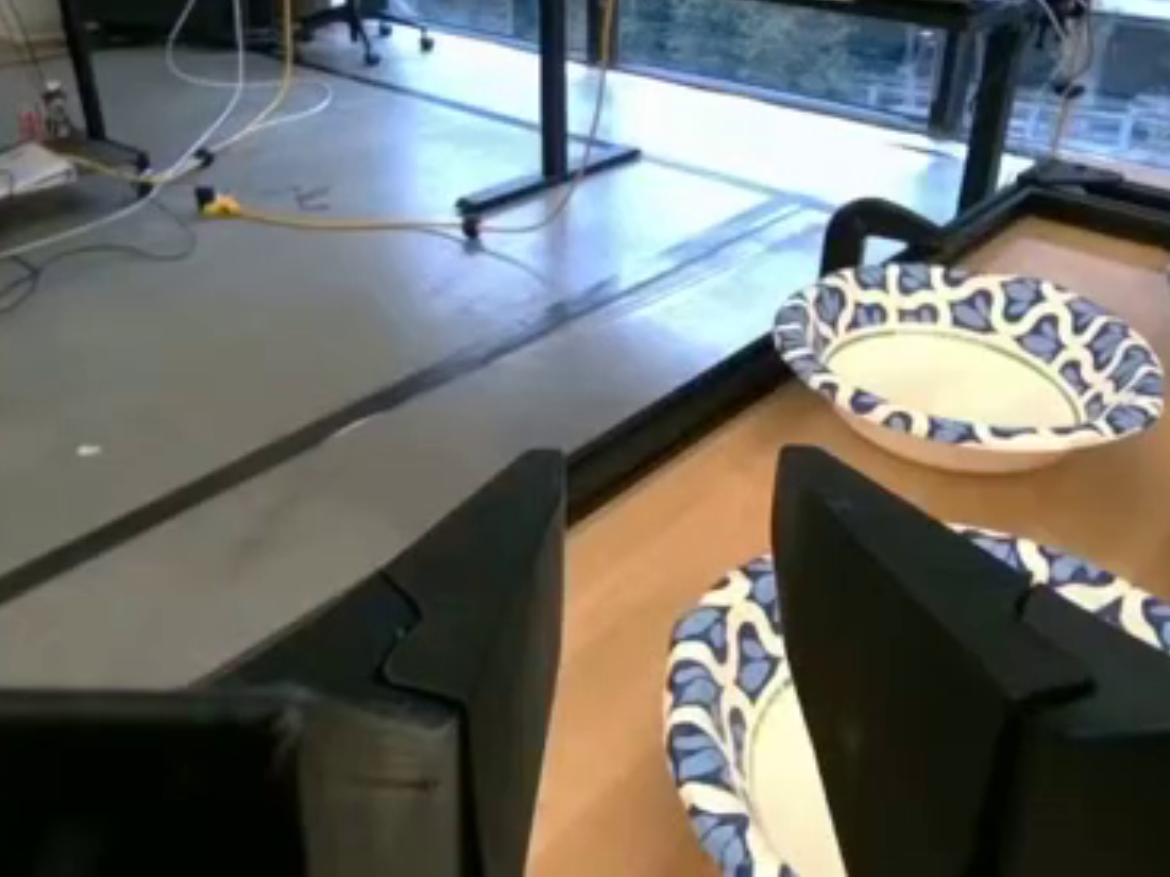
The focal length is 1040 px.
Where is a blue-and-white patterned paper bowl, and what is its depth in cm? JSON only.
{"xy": [977, 368], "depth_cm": 52.7}
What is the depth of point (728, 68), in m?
3.804
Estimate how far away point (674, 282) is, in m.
2.594
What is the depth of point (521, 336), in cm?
233.3
